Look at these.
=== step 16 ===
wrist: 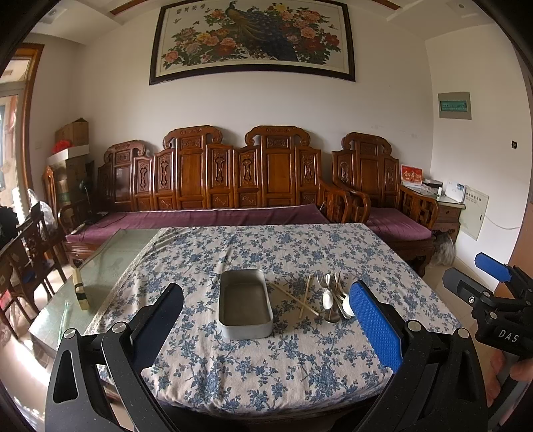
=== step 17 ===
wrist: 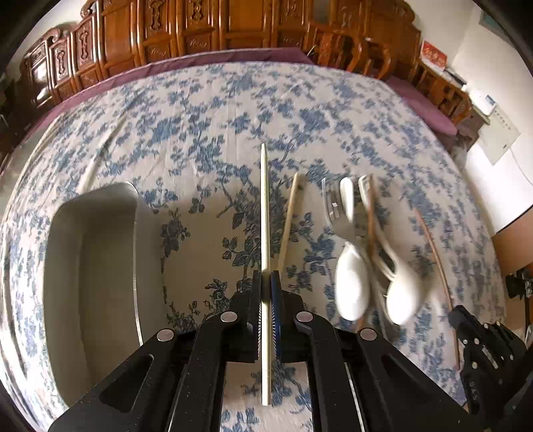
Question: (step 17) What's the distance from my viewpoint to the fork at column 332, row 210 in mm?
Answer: From where the picture was taken, the fork at column 332, row 210 is about 212mm away.

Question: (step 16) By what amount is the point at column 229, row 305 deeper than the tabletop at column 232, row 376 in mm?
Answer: The offset in depth of the point at column 229, row 305 relative to the tabletop at column 232, row 376 is 191mm.

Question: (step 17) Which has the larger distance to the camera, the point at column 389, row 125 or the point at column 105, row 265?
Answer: Looking at the point at column 389, row 125 and the point at column 105, row 265, the one further back is the point at column 389, row 125.

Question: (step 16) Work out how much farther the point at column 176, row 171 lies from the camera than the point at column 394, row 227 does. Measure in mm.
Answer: Depth-wise, the point at column 176, row 171 exceeds the point at column 394, row 227 by 353mm.

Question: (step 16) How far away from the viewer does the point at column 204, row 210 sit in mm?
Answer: Along the camera's viewing axis, the point at column 204, row 210 is 1556mm out.

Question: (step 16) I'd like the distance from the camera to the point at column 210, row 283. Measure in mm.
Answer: From the look of it, the point at column 210, row 283 is 597mm from the camera.

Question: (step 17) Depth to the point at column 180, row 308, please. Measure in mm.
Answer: The camera is separated from the point at column 180, row 308 by 157mm.

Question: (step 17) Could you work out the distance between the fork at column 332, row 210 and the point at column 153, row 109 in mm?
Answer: distance from the fork at column 332, row 210 to the point at column 153, row 109 is roughly 344mm

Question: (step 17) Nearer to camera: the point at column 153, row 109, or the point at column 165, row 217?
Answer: The nearer to the camera, of the point at column 153, row 109 and the point at column 165, row 217, is the point at column 165, row 217.

